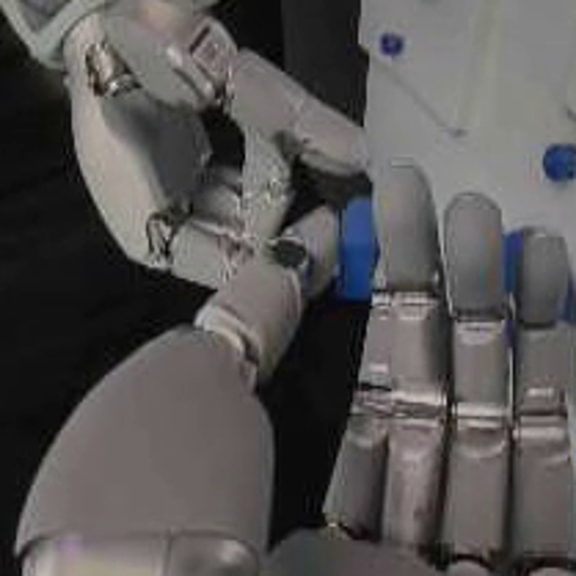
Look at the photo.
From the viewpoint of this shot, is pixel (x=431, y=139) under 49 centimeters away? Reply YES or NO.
YES
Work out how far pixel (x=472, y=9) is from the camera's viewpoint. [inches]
6.9 inches
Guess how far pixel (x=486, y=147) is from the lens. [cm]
20.5 centimeters
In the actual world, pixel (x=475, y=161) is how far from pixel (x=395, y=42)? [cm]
9.3 centimeters
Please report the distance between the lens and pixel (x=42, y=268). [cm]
96.6 centimeters
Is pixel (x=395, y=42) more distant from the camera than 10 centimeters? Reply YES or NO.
YES
